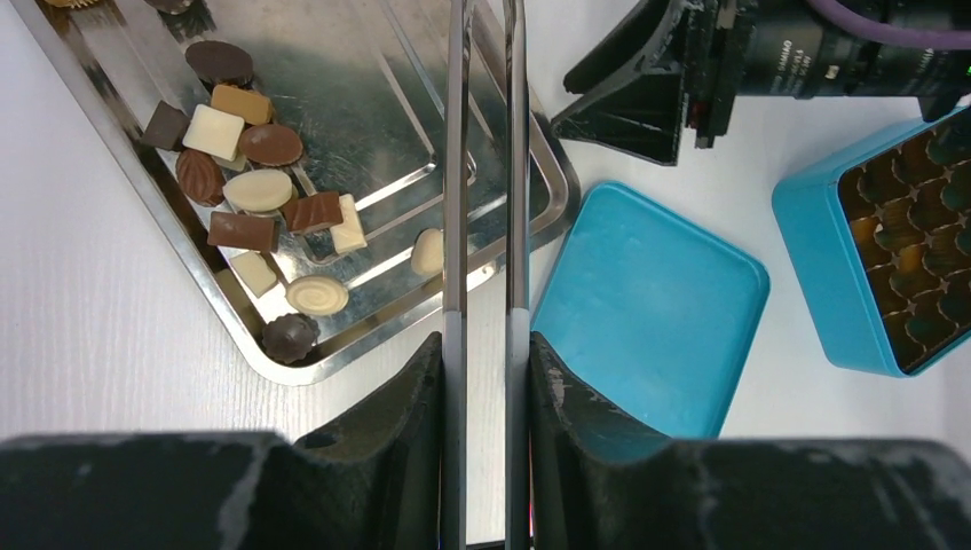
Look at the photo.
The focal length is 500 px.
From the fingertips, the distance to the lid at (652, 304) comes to 27.7 cm.
